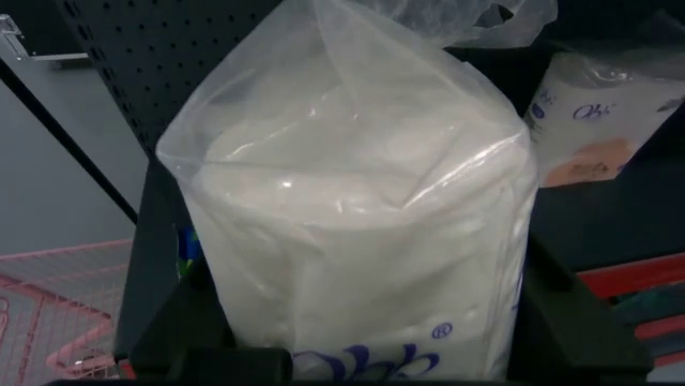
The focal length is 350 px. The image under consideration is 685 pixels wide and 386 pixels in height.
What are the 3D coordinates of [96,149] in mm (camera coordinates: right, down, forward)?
(-1248, -254, 1781)

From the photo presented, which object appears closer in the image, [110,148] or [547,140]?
[547,140]

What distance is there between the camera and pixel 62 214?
5.074 feet

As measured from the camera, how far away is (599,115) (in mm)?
401

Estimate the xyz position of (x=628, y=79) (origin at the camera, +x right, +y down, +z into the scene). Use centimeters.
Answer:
(30.2, -12.7, 37.8)

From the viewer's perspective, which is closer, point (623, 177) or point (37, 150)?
point (623, 177)

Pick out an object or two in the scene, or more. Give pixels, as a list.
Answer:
- held pack [353,214]

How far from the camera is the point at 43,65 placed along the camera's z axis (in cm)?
214.5

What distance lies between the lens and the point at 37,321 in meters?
0.740

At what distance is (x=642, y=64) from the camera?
0.384 metres

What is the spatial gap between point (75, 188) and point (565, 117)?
193.1 cm

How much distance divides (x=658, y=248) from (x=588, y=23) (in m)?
0.287

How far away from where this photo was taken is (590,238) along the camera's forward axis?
0.444 m

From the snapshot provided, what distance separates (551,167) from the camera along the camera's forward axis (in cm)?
46.0

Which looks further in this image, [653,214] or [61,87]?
[61,87]

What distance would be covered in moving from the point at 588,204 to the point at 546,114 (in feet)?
0.497

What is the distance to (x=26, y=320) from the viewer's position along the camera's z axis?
76.6cm

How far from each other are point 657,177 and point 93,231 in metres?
1.815
